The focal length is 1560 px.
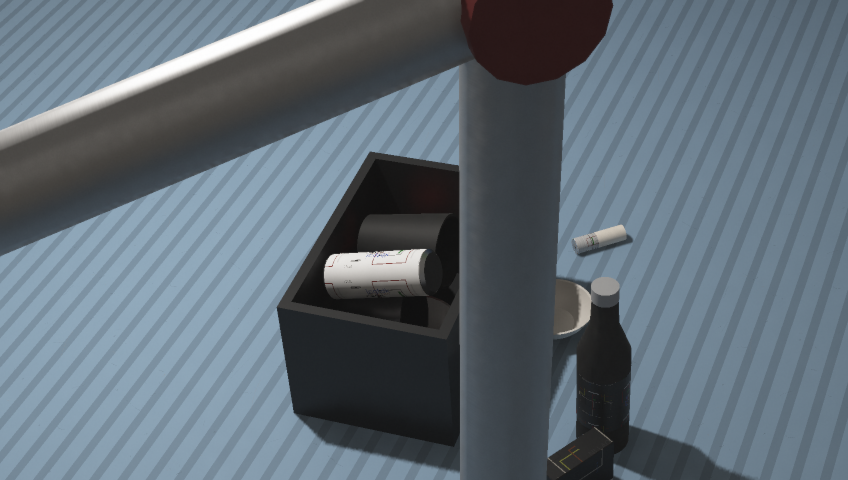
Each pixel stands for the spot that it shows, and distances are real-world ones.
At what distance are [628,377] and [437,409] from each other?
0.219 metres

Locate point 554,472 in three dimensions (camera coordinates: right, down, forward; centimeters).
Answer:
(13.9, 24.8, 166.3)

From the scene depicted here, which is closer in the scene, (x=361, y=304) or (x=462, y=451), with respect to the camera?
(x=462, y=451)

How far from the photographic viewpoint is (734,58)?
2.367m

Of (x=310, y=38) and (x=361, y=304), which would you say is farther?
(x=361, y=304)

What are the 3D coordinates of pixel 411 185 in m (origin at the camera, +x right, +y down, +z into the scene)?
(-0.016, -0.068, 1.949)

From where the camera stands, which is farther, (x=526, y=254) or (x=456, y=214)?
(x=456, y=214)

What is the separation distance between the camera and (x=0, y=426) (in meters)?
1.859

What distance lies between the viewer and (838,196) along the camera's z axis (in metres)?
2.098

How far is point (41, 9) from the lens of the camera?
8.537 ft

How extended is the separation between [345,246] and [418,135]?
417 mm

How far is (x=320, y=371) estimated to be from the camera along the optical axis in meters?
1.783

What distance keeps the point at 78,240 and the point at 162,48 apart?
1.569 ft

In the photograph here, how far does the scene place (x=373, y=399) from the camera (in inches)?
70.23

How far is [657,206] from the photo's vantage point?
2104 millimetres

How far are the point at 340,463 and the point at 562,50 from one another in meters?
0.890

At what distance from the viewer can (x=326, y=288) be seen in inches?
71.04
